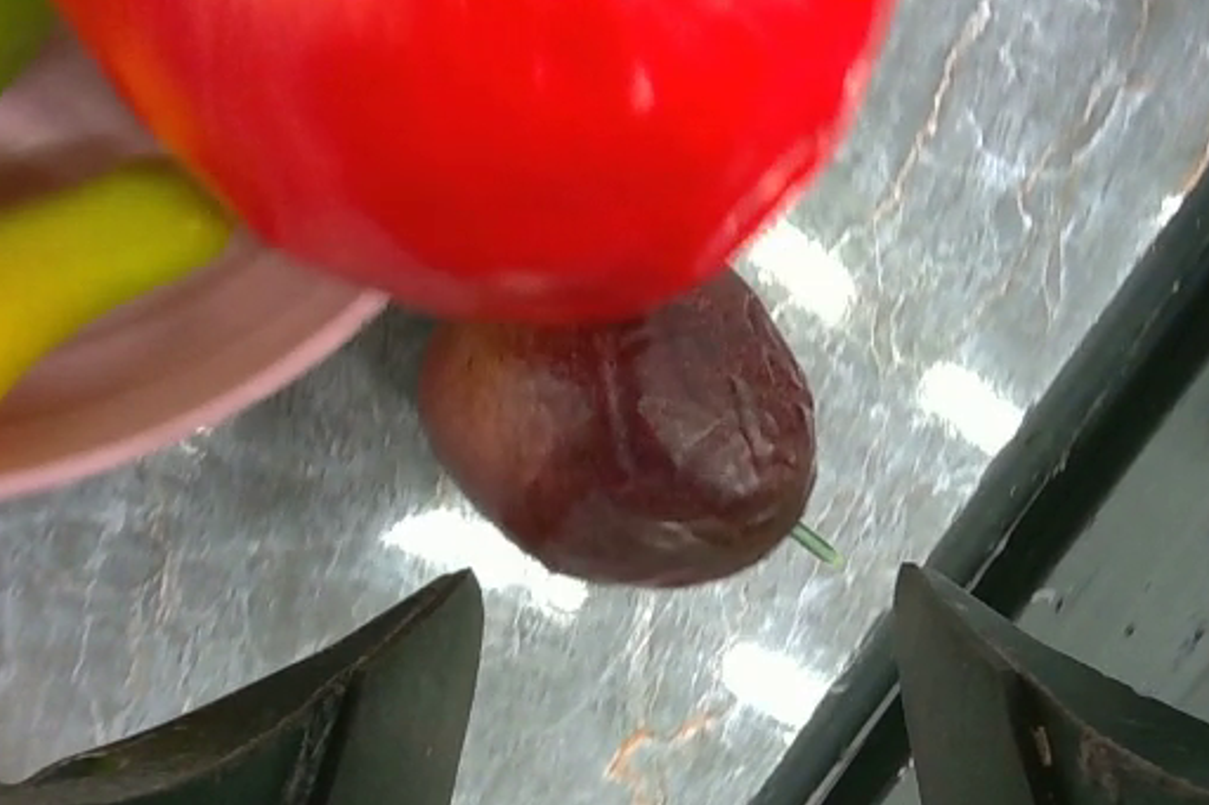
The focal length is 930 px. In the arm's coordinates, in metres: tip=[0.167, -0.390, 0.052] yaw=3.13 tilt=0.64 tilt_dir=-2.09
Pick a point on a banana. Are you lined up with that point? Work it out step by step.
Banana: at (29, 272)
Spot straight below the gripper: (685, 594)
Offset right in the picture ≈ -0.082 m
Offset up in the picture ≈ 0.054 m
Picture right, in the arm's axes = (cos(yaw), sin(yaw)) = (cos(3.13), sin(3.13)) = (-1.000, 0.012)
Picture up, in the arm's axes = (-sin(yaw), cos(yaw)) = (-0.012, -1.000)
Move = offset right * picture right + offset up * picture up = -0.082 * (-1.000, 0.012) + 0.054 * (-0.012, -1.000) = (0.081, -0.055) m
New position = tip + move = (0.167, -0.390) + (0.081, -0.055) = (0.248, -0.445) m
Distance to move = sqrt(0.081^2 + (-0.055)^2) = 0.098 m
Lined up (within 0.02 m)? 0.098 >= 0.02, so no
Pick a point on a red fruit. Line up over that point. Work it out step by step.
Red fruit: at (638, 452)
Spot straight below the gripper: (685, 594)
Offset right in the picture ≈ -0.009 m
Offset up in the picture ≈ 0.028 m
Picture right, in the arm's axes = (cos(yaw), sin(yaw)) = (cos(3.13), sin(3.13)) = (-1.000, 0.012)
Picture up, in the arm's axes = (-sin(yaw), cos(yaw)) = (-0.012, -1.000)
Move = offset right * picture right + offset up * picture up = -0.009 * (-1.000, 0.012) + 0.028 * (-0.012, -1.000) = (0.009, -0.028) m
New position = tip + move = (0.167, -0.390) + (0.009, -0.028) = (0.176, -0.418) m
Distance to move = sqrt(0.009^2 + (-0.028)^2) = 0.029 m
Lined up before moving (within 0.02 m)? 0.029 >= 0.02, so no
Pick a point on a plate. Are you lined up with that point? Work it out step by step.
Plate: at (180, 357)
Spot straight below the gripper: (685, 594)
Offset right in the picture ≈ -0.068 m
Offset up in the picture ≈ 0.040 m
Picture right, in the arm's axes = (cos(yaw), sin(yaw)) = (cos(3.13), sin(3.13)) = (-1.000, 0.012)
Picture up, in the arm's axes = (-sin(yaw), cos(yaw)) = (-0.012, -1.000)
Move = offset right * picture right + offset up * picture up = -0.068 * (-1.000, 0.012) + 0.040 * (-0.012, -1.000) = (0.068, -0.041) m
New position = tip + move = (0.167, -0.390) + (0.068, -0.041) = (0.235, -0.431) m
Distance to move = sqrt(0.068^2 + (-0.041)^2) = 0.079 m
Lined up (within 0.02 m)? 0.079 >= 0.02, so no
